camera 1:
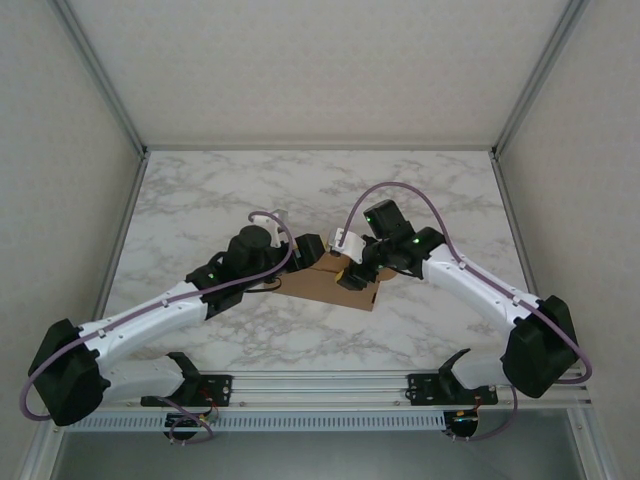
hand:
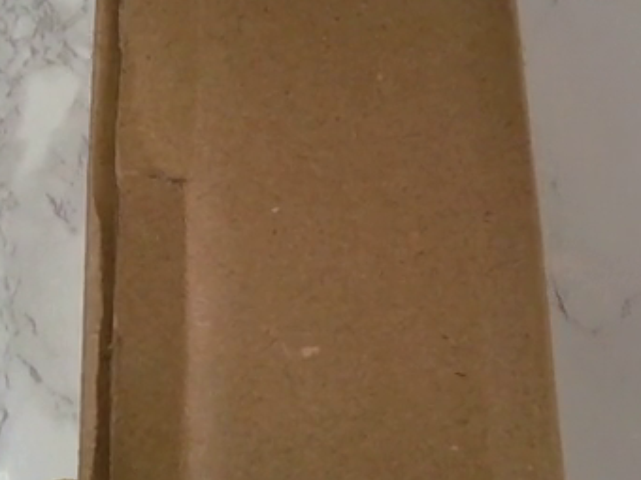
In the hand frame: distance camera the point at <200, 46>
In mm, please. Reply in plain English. It's about 92 millimeters away.
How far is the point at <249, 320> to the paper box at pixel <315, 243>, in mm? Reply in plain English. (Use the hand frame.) Approximately 12 millimeters.
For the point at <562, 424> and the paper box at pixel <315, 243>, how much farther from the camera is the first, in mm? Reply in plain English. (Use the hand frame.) Roughly 155 millimeters farther from the camera.
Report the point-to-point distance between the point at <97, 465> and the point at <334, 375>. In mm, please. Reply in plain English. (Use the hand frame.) Looks like 26 millimeters.
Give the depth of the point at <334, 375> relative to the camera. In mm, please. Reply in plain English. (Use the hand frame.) 80 millimeters.
